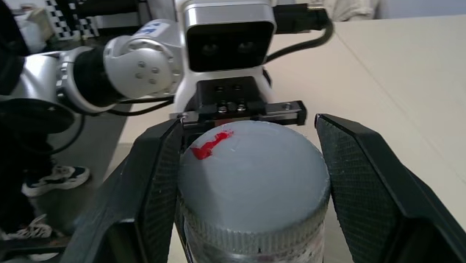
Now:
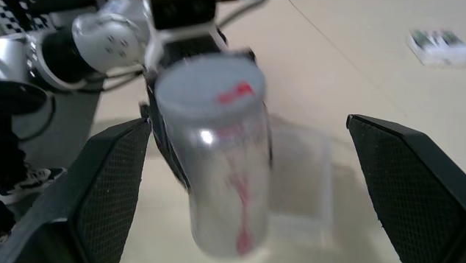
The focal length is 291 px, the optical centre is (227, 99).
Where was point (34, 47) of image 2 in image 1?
[65, 66]
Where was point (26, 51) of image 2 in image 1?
[58, 70]
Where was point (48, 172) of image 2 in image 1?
[73, 170]
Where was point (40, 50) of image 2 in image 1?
[71, 69]
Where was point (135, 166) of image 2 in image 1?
on the gripper
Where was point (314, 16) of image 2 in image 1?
[359, 50]
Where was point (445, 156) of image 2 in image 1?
on the gripper
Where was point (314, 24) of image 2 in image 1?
[359, 59]
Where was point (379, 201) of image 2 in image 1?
on the gripper
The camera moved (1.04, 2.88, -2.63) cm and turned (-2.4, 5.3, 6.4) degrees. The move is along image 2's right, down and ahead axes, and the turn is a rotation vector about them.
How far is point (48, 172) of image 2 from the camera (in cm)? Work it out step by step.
Match in image 1: (73, 170)
Lens distortion: small
Without the rotation = (73, 170) rotated by (2.4, -5.3, -6.4) degrees = (47, 180)
Shift in y = 180 - 172 = 8 px, too small to triangulate
Depth: about 126.2 cm
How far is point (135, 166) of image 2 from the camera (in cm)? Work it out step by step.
Match in image 1: it moves with the camera, so can't triangulate
Depth: about 8.7 cm
